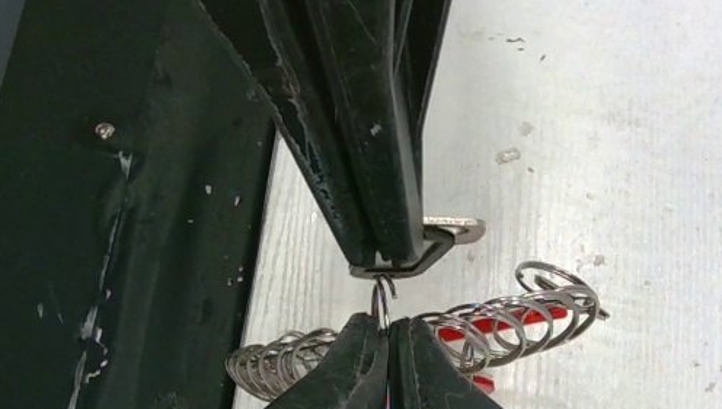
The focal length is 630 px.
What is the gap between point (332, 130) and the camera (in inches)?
4.35

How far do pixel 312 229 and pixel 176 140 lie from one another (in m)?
0.078

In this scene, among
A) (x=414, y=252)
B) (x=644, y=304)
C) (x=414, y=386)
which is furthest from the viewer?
(x=644, y=304)

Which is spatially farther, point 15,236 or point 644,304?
point 15,236

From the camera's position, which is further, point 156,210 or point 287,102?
point 156,210

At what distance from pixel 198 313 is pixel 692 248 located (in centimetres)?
22.2

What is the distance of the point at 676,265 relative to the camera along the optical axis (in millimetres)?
273

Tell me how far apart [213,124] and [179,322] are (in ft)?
0.311

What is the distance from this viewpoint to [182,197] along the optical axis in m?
0.297

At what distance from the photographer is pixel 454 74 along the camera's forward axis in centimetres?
31.2

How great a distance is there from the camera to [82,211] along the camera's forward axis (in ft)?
0.971

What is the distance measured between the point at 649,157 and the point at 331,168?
0.228 m

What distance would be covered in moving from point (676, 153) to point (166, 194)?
0.238 metres

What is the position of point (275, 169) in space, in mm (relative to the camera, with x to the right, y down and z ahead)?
(-39, -16, 300)

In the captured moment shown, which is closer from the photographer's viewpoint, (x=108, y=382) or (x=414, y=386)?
(x=414, y=386)

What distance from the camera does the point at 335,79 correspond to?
104 millimetres

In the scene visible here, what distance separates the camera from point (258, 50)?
0.103 m

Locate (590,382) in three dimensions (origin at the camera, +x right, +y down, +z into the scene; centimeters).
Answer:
(9.8, 7.5, 25.8)

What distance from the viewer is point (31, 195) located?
0.983 feet

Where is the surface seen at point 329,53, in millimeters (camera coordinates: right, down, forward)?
(-5, -24, 102)

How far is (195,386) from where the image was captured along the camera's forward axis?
26.8 centimetres

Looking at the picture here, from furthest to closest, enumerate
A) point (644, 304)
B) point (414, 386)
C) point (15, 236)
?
1. point (15, 236)
2. point (644, 304)
3. point (414, 386)

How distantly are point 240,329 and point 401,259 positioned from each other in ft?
0.559
